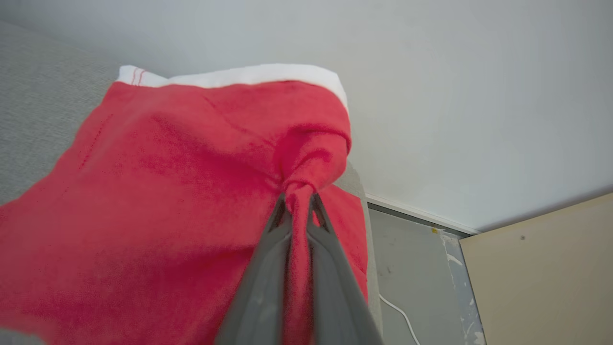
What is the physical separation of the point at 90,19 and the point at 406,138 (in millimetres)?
552

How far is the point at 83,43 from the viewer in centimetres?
34.7

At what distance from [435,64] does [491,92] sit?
4.34 inches

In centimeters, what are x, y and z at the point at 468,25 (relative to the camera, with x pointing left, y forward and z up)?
(-21.3, 29.7, 21.7)

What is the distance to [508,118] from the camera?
1.312 ft

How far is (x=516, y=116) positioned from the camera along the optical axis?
1.291 feet

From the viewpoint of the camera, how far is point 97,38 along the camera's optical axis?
343 mm

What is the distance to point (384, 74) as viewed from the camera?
0.36 m

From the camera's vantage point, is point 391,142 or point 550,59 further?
point 391,142

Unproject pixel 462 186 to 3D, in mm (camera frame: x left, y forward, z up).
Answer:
(-383, 566, 10)

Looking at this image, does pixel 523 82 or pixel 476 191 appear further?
pixel 476 191

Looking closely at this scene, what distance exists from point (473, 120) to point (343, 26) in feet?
0.93

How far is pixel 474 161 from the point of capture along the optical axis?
0.49m

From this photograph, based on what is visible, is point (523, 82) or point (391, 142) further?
point (391, 142)

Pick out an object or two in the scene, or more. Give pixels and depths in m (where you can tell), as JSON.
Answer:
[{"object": "grey floor", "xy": [412, 249]}, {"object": "beige panel", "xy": [541, 268]}, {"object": "white cable", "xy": [400, 311]}, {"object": "garment", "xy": [167, 201]}, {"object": "pale wall", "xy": [455, 96], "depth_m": 0.382}]

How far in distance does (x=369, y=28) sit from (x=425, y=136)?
235 mm

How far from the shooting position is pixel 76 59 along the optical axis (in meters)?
0.21

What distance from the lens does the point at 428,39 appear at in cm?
31.8
